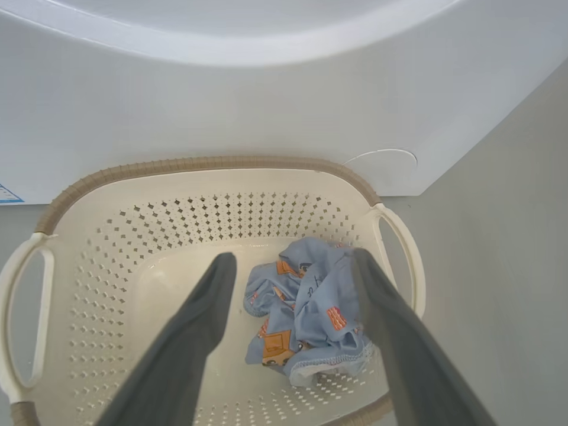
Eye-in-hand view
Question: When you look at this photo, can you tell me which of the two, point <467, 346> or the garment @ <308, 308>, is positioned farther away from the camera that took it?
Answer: Point <467, 346>.

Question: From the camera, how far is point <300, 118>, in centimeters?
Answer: 26.3 centimeters.

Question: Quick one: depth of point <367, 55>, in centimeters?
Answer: 20.9 centimeters.

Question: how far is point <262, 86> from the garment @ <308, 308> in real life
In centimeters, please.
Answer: 19.6 centimeters.

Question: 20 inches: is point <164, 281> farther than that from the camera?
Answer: No.

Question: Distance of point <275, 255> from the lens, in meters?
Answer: 0.389 meters.

